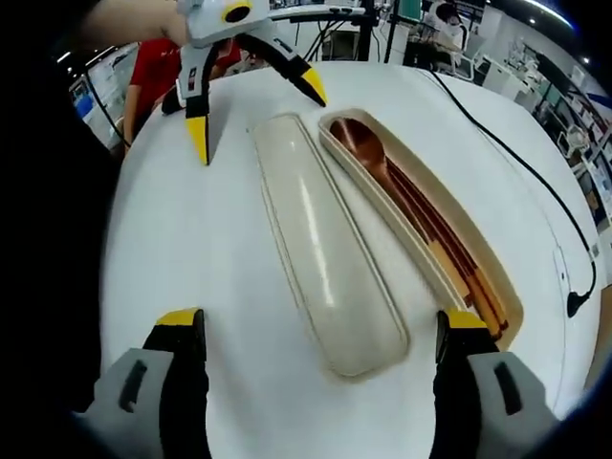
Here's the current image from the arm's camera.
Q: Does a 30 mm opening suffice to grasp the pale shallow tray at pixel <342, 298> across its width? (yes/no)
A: no
